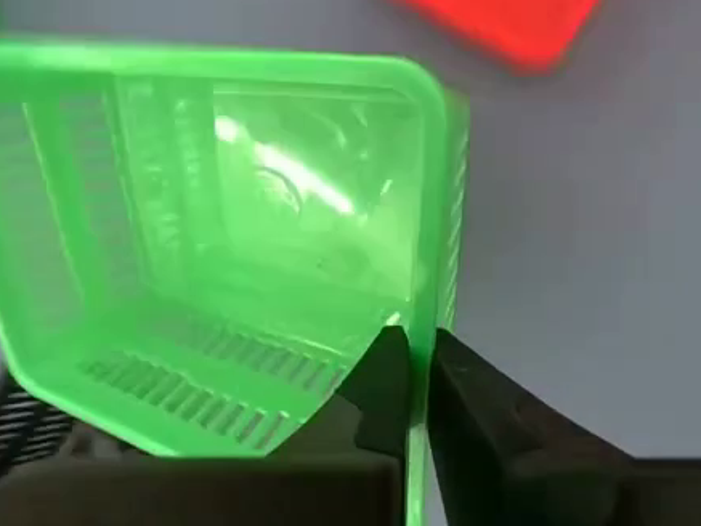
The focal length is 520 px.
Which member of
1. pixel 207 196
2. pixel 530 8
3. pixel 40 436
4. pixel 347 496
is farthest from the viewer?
pixel 40 436

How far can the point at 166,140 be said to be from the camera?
19.0 centimetres

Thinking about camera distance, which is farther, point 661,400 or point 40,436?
point 40,436

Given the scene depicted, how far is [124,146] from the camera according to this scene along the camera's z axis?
0.642ft

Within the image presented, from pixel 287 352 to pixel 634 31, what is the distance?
179 millimetres

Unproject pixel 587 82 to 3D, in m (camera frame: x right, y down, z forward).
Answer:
(0.093, -0.071, 0.200)

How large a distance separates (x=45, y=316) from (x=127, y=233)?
42mm

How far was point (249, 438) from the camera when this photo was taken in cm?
15.3

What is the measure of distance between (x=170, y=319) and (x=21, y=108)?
0.089 meters

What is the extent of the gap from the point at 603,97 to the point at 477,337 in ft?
0.354

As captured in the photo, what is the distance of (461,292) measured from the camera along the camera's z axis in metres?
0.218

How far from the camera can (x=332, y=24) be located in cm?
23.6

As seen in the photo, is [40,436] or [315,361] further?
[40,436]

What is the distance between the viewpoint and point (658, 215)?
19.3cm

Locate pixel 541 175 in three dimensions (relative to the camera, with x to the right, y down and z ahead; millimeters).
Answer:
(77, -35, 207)

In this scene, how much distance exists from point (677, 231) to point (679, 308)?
29 millimetres

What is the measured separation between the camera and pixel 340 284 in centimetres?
17.9

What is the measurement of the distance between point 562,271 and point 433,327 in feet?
0.431

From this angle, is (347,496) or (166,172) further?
(166,172)

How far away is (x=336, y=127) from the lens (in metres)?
0.161

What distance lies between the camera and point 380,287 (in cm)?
17.2

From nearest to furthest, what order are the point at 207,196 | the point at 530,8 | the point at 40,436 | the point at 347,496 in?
1. the point at 347,496
2. the point at 530,8
3. the point at 207,196
4. the point at 40,436

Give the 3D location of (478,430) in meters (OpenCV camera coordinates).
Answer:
(0.017, 0.022, 0.067)
